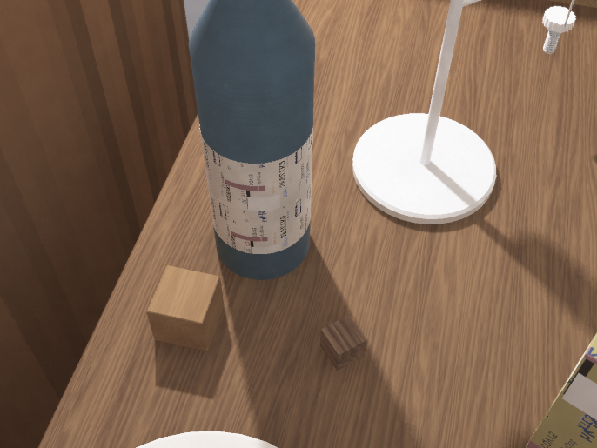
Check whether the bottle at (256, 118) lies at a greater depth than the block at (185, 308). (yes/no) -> No.
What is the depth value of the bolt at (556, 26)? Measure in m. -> The bolt at (556, 26) sits about 0.691 meters away.
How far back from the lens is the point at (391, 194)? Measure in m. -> Close to 0.721 meters.
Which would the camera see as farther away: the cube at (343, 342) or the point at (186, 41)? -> I think the point at (186, 41).
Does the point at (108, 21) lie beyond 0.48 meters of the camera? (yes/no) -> Yes.
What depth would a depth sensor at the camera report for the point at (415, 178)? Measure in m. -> Estimated at 0.734 meters.
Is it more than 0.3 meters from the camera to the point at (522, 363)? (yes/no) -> Yes.
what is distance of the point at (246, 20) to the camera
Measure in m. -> Close to 0.476 meters.
